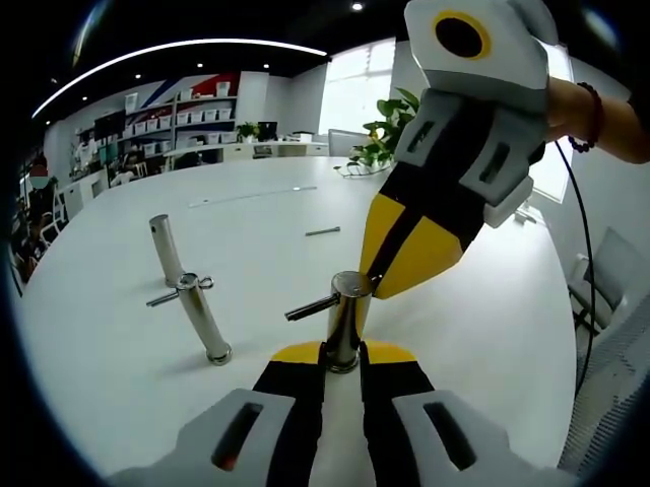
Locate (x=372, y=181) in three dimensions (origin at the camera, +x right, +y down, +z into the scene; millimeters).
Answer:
(108, -207, 651)

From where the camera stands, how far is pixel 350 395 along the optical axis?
10.5 cm

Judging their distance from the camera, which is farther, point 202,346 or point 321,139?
point 321,139

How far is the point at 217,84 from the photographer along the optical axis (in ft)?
11.20

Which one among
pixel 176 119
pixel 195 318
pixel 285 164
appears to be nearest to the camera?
pixel 195 318

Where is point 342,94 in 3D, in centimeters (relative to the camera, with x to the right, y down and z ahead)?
(9.1, -293.2, 340.5)

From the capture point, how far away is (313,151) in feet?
10.51

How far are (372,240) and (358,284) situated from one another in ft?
0.08

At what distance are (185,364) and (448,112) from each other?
0.730ft

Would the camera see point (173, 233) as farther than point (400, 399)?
Yes

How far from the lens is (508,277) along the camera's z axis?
23.6cm

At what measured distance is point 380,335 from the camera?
14.9 centimetres

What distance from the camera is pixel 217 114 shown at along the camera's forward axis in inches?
148.21

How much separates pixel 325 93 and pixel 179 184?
454.3cm

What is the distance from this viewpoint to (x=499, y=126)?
7.2 cm

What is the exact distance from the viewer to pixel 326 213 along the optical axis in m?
0.35

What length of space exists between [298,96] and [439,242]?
236.04 inches

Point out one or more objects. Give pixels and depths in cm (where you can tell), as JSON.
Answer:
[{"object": "metal pin", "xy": [347, 303], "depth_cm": 9.5}, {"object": "thin cotter pin", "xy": [310, 305]}]
